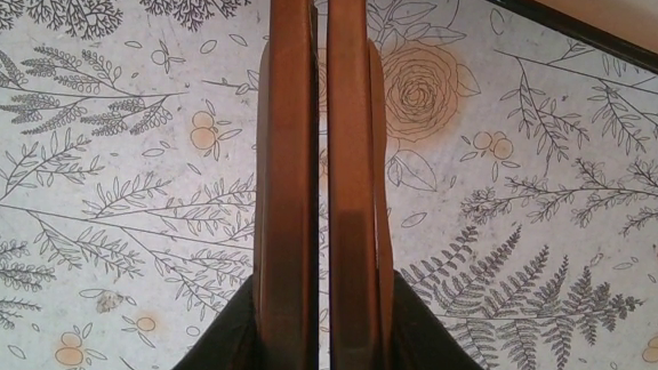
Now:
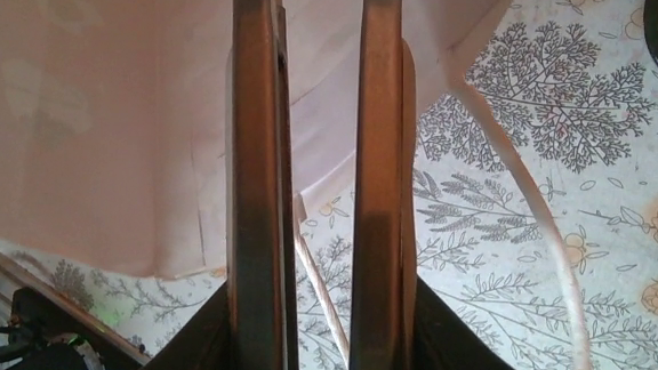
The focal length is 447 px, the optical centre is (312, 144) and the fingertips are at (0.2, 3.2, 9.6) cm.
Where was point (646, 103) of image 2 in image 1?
out of view
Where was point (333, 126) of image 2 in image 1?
out of view
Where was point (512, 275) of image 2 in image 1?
[140, 177]
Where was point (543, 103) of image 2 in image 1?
out of view
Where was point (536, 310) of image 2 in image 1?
[174, 213]
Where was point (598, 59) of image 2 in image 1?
out of view
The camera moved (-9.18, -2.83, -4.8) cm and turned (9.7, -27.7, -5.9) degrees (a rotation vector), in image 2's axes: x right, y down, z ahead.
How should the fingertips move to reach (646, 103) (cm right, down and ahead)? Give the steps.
Same point in image 1: out of view, so can't triangulate
Estimated depth ≈ 21.1 cm
Right of the camera ≈ 16.0 cm
Down from the camera ≈ -2.0 cm
From the fingertips = (right, down, depth) − fingertips = (16.0, -2.0, 21.1) − (0.2, 3.2, 9.6) = (15.8, -5.2, 11.5) cm
If I closed now, would that point be between the fingertips? no
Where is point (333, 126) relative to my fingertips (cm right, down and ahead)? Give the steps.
Same point in image 1: out of view, so can't triangulate
Estimated depth ≈ 20.9 cm
Right of the camera = (x − centre x) × depth / focal length = (333 − 312) × 20.9 / 447 = 1.0 cm
Down from the camera = (y − centre y) × depth / focal length = (126 − 144) × 20.9 / 447 = -0.8 cm
From the fingertips = (right, down, depth) − fingertips = (1.0, -0.8, 20.9) − (0.2, 3.2, 9.6) = (0.8, -4.0, 11.3) cm
If I closed now, would that point be between the fingertips? no
